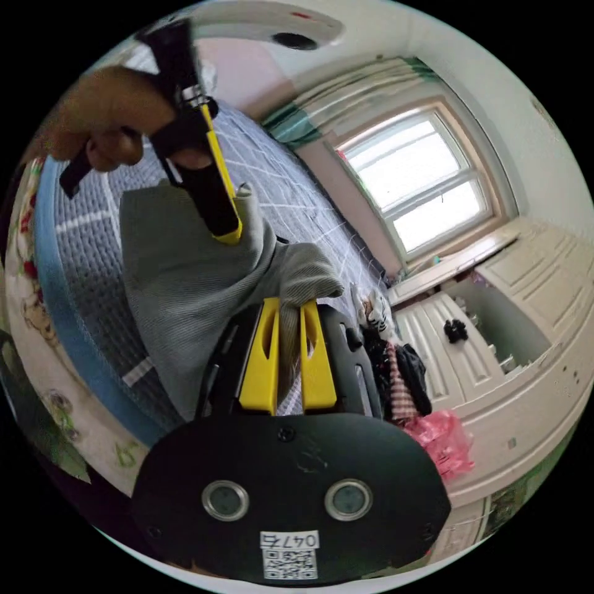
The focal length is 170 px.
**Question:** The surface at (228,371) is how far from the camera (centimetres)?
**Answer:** 6.8

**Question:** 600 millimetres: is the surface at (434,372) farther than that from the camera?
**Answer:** Yep

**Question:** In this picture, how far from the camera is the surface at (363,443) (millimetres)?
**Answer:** 41

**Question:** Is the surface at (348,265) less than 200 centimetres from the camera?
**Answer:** Yep

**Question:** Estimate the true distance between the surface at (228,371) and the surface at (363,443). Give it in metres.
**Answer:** 0.059

